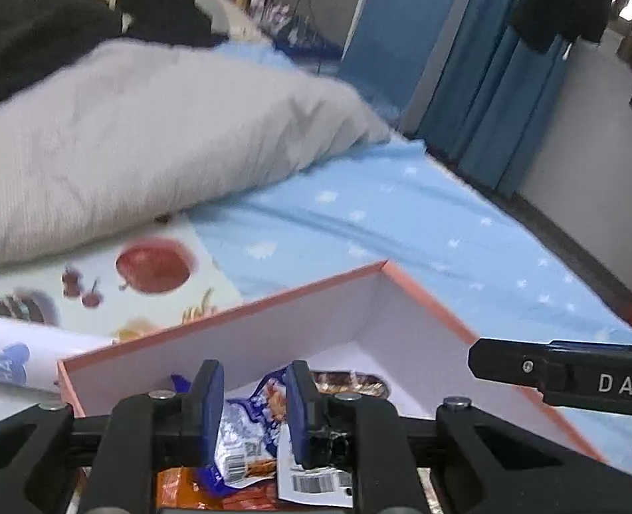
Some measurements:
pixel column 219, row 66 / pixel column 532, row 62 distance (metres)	1.794
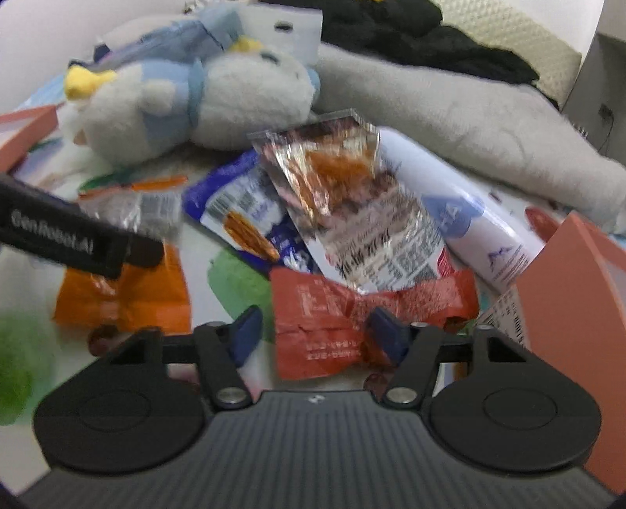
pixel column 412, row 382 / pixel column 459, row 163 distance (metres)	0.351
